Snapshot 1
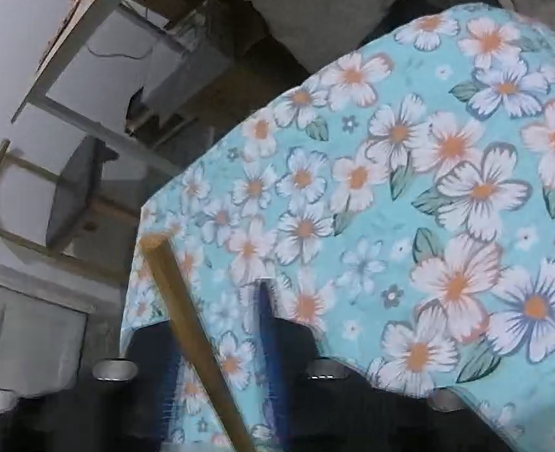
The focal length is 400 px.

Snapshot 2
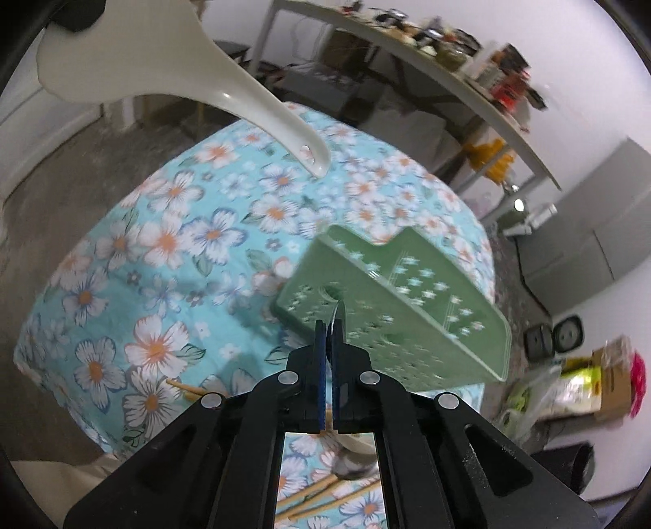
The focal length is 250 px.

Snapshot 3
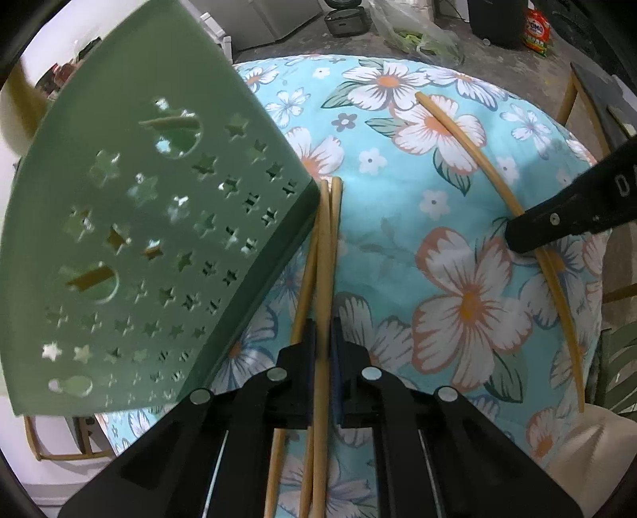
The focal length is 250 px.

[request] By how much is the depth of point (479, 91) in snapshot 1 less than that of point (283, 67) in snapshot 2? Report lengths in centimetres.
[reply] 96.5 centimetres
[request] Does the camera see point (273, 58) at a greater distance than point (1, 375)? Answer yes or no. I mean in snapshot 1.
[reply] no
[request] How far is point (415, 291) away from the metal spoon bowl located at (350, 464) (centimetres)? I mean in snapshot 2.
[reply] 18.8 centimetres
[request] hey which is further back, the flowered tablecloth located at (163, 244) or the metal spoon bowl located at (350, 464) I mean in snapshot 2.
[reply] the flowered tablecloth
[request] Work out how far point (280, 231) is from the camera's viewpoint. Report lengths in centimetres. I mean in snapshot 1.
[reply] 39.2 centimetres
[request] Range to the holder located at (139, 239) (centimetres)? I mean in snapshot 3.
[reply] 6.7 centimetres
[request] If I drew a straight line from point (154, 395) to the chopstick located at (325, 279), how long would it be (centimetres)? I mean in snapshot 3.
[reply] 12.3 centimetres
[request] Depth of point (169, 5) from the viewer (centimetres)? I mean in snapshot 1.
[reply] 133.4 centimetres
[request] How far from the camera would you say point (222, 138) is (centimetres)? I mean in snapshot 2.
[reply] 32.6 centimetres
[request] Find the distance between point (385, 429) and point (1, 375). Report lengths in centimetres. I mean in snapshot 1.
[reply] 178.5 centimetres
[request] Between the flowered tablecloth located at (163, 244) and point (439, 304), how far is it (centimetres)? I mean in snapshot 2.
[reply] 28.9 centimetres
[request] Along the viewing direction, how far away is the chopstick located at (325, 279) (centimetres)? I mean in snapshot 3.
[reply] 11.2 centimetres
